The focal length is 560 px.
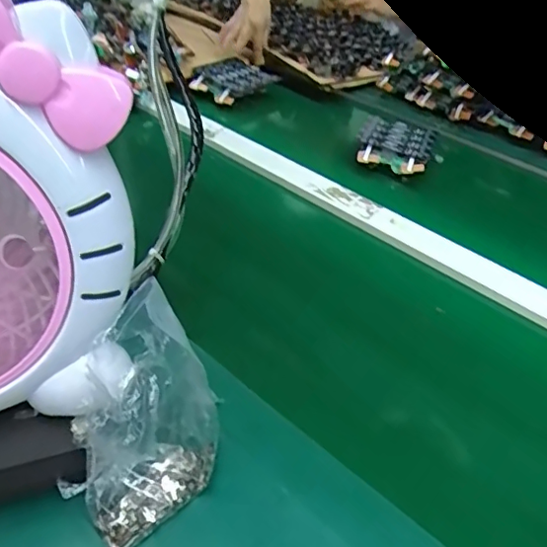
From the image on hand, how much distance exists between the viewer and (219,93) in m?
1.03

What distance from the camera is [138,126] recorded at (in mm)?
957

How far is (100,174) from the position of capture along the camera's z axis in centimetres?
31.0

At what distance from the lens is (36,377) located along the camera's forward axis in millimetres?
351

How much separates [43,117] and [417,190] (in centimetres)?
94.4

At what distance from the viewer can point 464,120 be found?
101.7 centimetres

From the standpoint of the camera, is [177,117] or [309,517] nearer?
[309,517]

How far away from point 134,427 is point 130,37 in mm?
853

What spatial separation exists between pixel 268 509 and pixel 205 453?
62mm

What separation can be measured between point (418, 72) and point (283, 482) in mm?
873

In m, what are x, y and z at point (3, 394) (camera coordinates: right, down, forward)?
(-0.169, 0.075, 0.351)

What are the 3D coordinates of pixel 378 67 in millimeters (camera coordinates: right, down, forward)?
(213, -417, 1140)

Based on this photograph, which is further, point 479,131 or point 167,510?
point 479,131

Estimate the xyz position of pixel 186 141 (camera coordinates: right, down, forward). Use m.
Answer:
(-0.087, -0.132, 0.561)

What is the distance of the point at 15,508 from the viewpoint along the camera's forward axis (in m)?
0.38

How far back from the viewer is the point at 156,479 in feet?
1.32

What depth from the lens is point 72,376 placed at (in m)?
0.37

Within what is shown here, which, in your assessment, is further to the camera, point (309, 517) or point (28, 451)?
point (309, 517)

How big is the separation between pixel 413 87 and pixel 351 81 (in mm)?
119

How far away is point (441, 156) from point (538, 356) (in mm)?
449

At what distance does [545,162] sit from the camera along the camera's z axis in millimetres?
971

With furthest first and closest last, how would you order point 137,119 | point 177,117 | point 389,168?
1. point 137,119
2. point 389,168
3. point 177,117

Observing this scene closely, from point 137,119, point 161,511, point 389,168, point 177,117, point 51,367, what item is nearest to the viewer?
point 51,367
